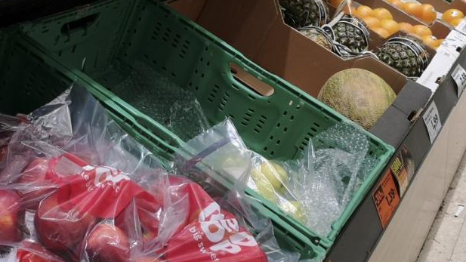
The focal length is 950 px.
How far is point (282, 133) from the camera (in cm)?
145.2
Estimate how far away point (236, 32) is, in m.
1.744
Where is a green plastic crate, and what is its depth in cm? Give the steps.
Location: (199, 75)
Opposite edges: (26, 24), (376, 179)
Apparent size = sqrt((376 - 26)**2 + (179 - 24)**2) = 383 px
Actual size ~ 59.6 cm
Depth = focal length * actual size / apparent size = 950 * 59.6 / 383 = 147.8 cm
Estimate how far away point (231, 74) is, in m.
1.477
